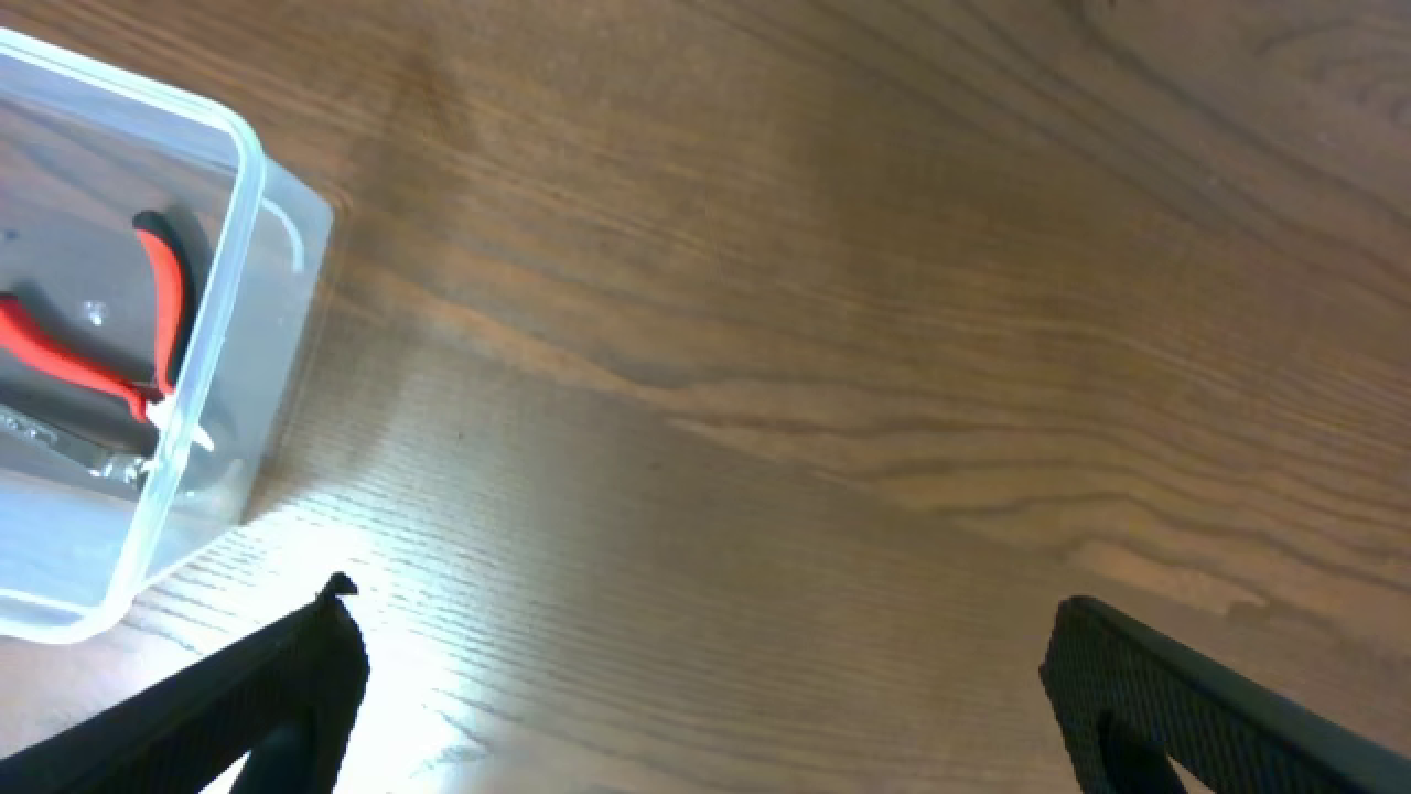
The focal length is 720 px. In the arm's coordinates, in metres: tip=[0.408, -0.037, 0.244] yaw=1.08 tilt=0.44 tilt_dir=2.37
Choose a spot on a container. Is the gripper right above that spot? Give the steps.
Container: pixel (120, 146)
Spot straight below the gripper: (632, 463)
Gap right in the image ≈ -0.228 m
Gap up in the image ≈ 0.141 m
Image right, in the arm's axes = (cos(yaw), sin(yaw)) = (cos(1.08), sin(1.08)) = (0.471, 0.882)
Image up, in the arm's axes = (-sin(yaw), cos(yaw)) = (-0.882, 0.471)
Move = gap right * image right + gap up * image up = -0.228 * (0.471, 0.882) + 0.141 * (-0.882, 0.471) = (-0.232, -0.135) m
Goal = tip + move = (0.408, -0.037) + (-0.232, -0.135) = (0.176, -0.172) m
Distance to move = sqrt((-0.232)^2 + (-0.135)^2) = 0.268 m
Lined up (within 0.02 m)? 0.268 >= 0.02, so no
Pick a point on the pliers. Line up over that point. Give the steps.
Pliers: pixel (56, 365)
Spot straight below the gripper: (632, 463)
Gap right in the image ≈ -0.250 m
Gap up in the image ≈ 0.043 m
Image right, in the arm's axes = (cos(yaw), sin(yaw)) = (cos(1.08), sin(1.08)) = (0.471, 0.882)
Image up, in the arm's axes = (-sin(yaw), cos(yaw)) = (-0.882, 0.471)
Move = gap right * image right + gap up * image up = -0.250 * (0.471, 0.882) + 0.043 * (-0.882, 0.471) = (-0.156, -0.200) m
Goal = tip + move = (0.408, -0.037) + (-0.156, -0.200) = (0.252, -0.237) m
Distance to move = sqrt((-0.156)^2 + (-0.200)^2) = 0.254 m
Lined up before the move (within 0.02 m)? 0.254 >= 0.02, so no
